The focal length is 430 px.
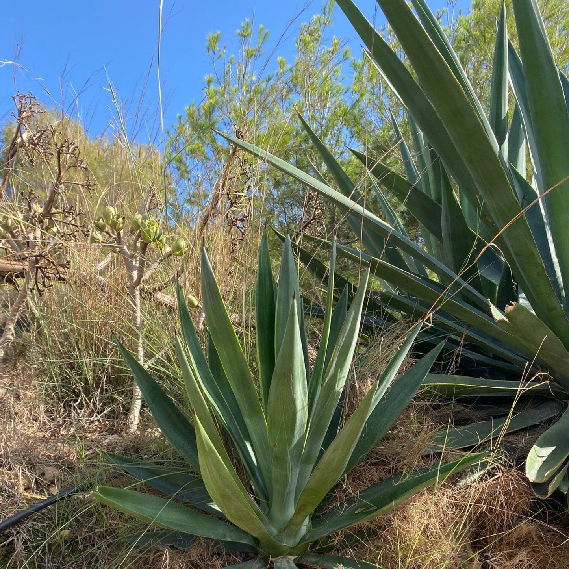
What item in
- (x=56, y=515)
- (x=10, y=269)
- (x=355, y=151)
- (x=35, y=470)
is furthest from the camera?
(x=10, y=269)

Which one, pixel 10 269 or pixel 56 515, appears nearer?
pixel 56 515

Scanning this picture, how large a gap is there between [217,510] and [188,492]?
3.5 inches

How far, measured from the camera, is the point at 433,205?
1622 millimetres

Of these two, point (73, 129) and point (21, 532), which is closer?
point (21, 532)

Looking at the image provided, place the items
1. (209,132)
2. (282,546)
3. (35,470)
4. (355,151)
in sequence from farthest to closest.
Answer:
(209,132) > (355,151) > (35,470) > (282,546)

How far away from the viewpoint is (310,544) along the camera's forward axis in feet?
3.41

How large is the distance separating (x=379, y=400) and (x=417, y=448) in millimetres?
253

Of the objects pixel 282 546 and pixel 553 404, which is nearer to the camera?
pixel 282 546

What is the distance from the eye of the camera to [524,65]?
114 cm

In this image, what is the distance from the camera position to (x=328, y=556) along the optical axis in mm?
966

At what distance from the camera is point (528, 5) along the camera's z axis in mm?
1091

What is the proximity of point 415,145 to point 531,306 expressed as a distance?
1129 millimetres

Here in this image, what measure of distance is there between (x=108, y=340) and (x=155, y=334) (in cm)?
23

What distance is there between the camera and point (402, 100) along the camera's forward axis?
49.6 inches

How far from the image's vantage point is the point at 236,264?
66.3 inches

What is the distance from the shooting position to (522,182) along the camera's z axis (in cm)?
147

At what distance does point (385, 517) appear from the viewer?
1075mm

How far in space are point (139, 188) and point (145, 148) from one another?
1.41 feet

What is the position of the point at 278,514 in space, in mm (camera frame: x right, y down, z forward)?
(-13, 520, 964)

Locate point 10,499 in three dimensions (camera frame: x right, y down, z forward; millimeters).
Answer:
(-830, 652, 1289)

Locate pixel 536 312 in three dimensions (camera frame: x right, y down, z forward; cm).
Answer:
(77, 9, 130)

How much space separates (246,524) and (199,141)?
3173 mm
